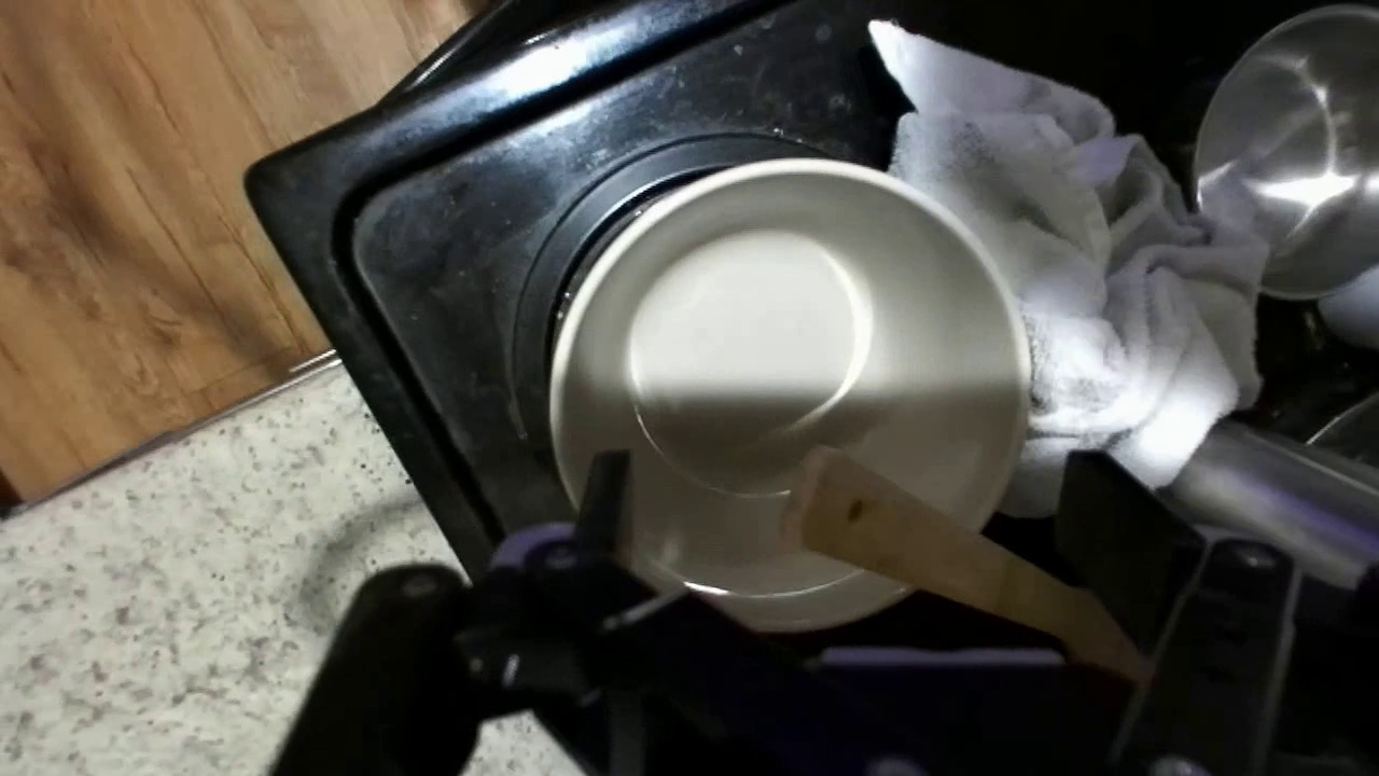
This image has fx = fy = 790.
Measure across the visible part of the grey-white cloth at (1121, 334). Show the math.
Physical span ≈ 16.0 cm
Opposite edges: (1033, 75), (1171, 481)
Span in the image = √((1171 - 1033)² + (481 - 75)²) = 429 px
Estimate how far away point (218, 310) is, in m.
1.204
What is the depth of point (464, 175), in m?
0.314
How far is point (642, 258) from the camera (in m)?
0.268
